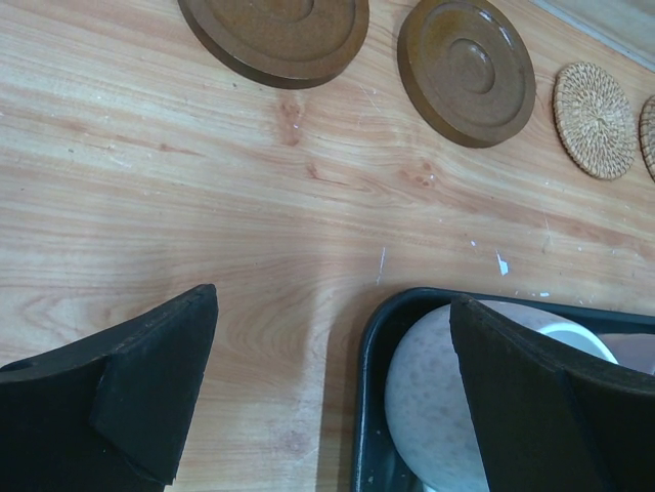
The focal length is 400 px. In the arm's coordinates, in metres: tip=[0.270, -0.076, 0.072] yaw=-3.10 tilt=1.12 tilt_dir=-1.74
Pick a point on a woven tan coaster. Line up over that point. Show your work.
Woven tan coaster: pixel (595, 118)
Going straight down, the gripper lands at: (286, 307)
Offset right in the image ~ 0.246 m
Offset up in the image ~ 0.161 m
Image right, in the arm's axes = (cos(yaw), sin(yaw)) = (cos(-3.10), sin(-3.10)) = (-0.999, -0.042)
Image up, in the arm's axes = (-sin(yaw), cos(yaw)) = (0.042, -0.999)
Move = offset right * image right + offset up * image up = 0.246 * (-0.999, -0.042) + 0.161 * (0.042, -0.999) = (-0.239, -0.171) m
New position = tip + move = (0.270, -0.076) + (-0.239, -0.171) = (0.031, -0.247) m
Distance to move = sqrt((-0.239)**2 + (-0.171)**2) = 0.294 m
Lined up before the move (within 0.02 m)? 0.294 >= 0.02, so no
